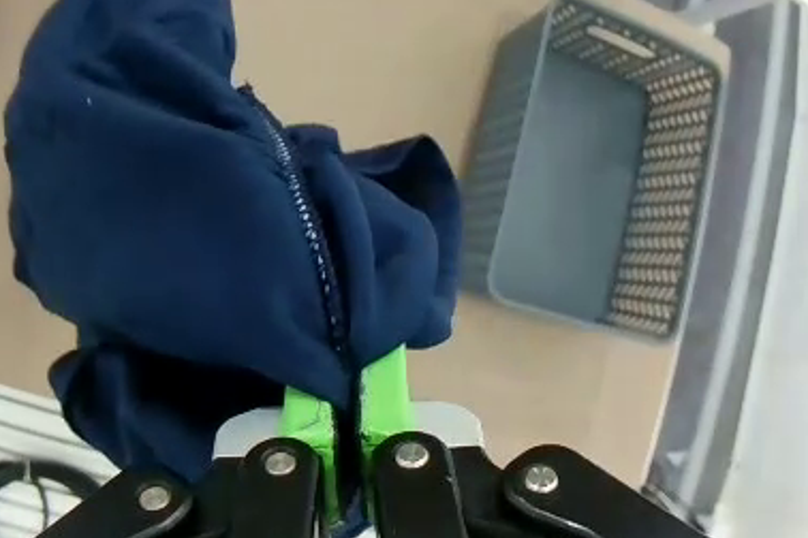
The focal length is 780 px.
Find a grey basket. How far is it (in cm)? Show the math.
Pixel: (593, 148)
Endpoints: (558, 317), (621, 20)
Size in the image = √((621 − 558)² + (317 − 20)²) = 304 px
Real size ≈ 32.0 cm
Distance = focal length × real size / size in the image = 780 × 32.0 / 304 = 82.1 cm
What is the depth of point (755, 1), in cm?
121.6
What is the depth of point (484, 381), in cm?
79.2
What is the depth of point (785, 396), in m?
1.788
